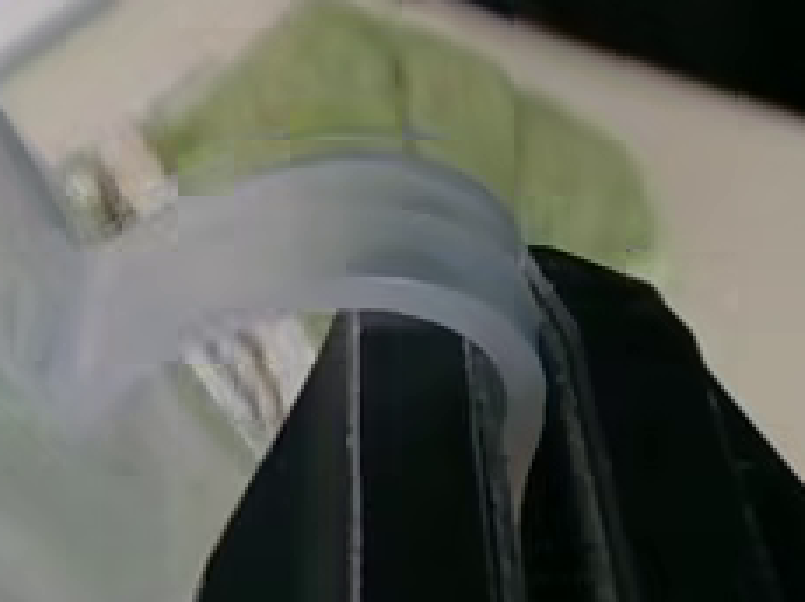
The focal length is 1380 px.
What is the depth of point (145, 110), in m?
0.344
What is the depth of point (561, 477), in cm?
7.2
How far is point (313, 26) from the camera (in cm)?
34.6
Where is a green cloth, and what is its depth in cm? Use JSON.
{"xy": [334, 75], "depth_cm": 32.6}
